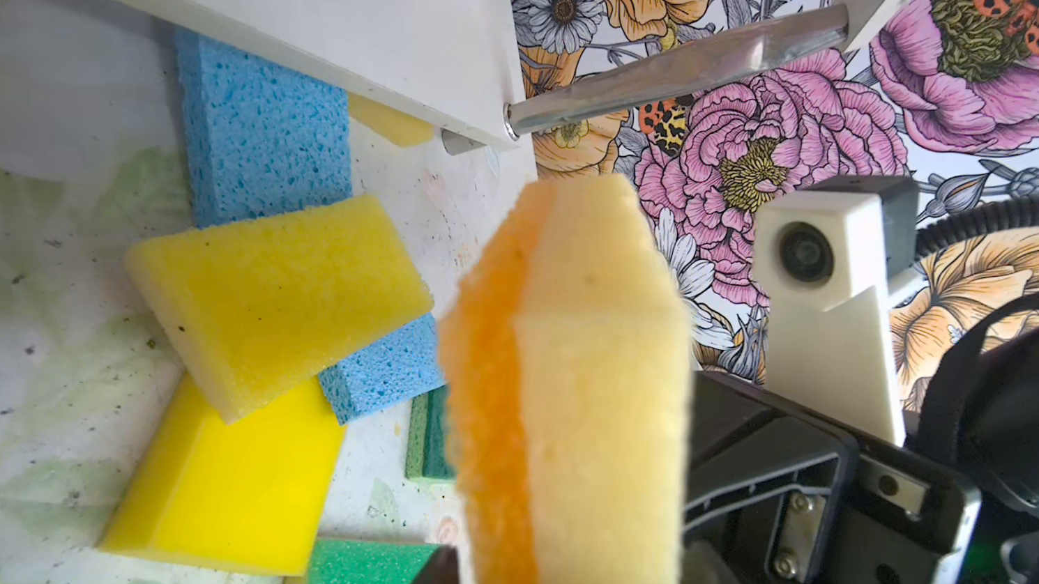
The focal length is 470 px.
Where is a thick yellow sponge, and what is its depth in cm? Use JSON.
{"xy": [272, 295], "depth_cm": 19.9}
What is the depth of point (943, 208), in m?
0.626
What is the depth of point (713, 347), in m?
0.724
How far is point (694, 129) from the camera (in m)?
0.703
